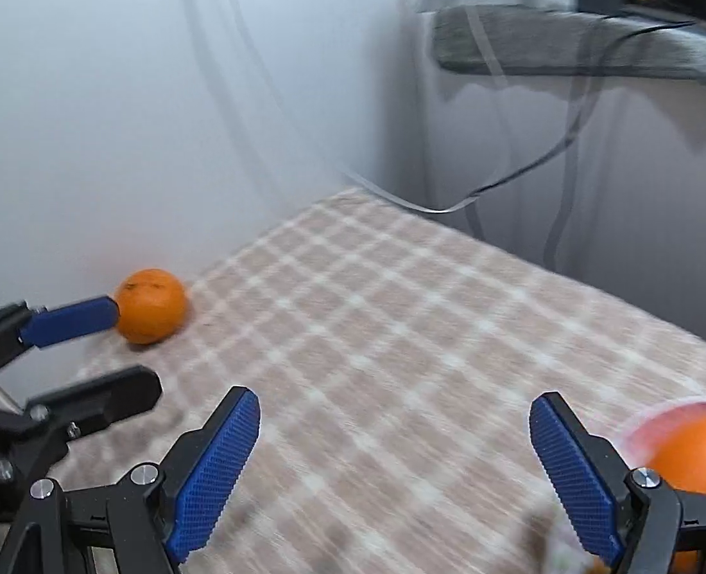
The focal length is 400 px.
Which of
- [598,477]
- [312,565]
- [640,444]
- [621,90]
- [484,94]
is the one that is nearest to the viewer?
[598,477]

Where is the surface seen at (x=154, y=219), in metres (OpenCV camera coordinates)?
(-0.196, -0.066, 0.351)

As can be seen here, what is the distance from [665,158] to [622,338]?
20.5cm

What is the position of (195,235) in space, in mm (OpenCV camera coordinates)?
(-165, -53, 387)

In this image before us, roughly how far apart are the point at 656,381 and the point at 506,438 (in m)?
0.11

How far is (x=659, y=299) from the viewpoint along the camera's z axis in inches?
14.11

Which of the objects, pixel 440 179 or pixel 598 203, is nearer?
pixel 598 203

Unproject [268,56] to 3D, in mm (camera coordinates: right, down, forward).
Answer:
(-92, -234, 351)

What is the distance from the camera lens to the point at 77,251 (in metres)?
0.31

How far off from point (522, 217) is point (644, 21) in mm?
298

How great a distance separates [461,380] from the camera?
23.8 cm

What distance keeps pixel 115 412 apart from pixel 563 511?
209mm

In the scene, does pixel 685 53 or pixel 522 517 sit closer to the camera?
pixel 522 517

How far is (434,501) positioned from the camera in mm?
185

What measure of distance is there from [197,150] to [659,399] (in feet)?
1.42

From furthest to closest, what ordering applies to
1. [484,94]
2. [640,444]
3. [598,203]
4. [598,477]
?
[484,94], [598,203], [640,444], [598,477]

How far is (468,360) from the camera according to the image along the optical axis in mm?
248

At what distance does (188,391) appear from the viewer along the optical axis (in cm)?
27.6

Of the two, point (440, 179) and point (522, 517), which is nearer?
point (522, 517)

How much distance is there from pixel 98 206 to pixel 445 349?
325mm

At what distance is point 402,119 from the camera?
503mm

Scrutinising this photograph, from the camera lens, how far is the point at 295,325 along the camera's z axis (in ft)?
1.02

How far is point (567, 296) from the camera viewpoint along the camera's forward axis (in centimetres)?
26.8
